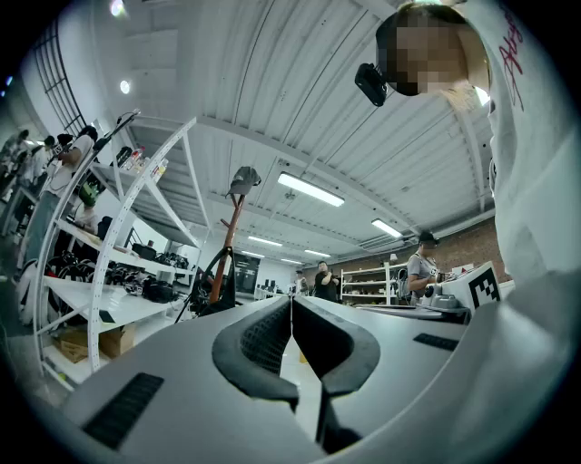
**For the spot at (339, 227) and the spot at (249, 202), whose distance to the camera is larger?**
My answer is the spot at (339, 227).

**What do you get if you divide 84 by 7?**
Dividing 84 by 7 gives 12.

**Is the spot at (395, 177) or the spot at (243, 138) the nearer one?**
The spot at (243, 138) sits closer.

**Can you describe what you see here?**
A wide-angle view past a pair of dark gripper fingers shows a workshop-like room with a white ribbed ceiling, metal shelves full of equipment, and several people standing around.

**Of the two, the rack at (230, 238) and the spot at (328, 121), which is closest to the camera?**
Pretty sure it's the rack at (230, 238).

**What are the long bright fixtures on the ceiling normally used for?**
Lighting the room

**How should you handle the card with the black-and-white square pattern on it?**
Hold it gently by its edges so that the printed pattern doesn't get bent or smudged.

